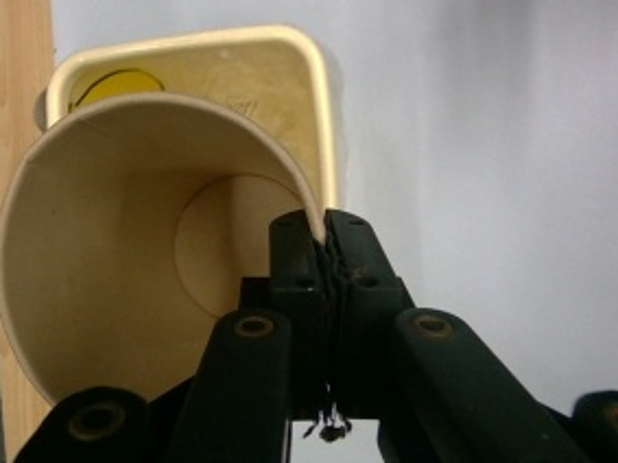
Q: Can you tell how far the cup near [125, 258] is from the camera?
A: 16.5 centimetres
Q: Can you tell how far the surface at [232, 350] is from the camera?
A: 6.8 centimetres
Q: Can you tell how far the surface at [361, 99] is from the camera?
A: 38.6 centimetres
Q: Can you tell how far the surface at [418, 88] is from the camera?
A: 38.2 centimetres
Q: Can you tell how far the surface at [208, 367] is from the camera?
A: 6.4 centimetres
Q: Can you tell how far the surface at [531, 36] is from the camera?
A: 37.3 centimetres
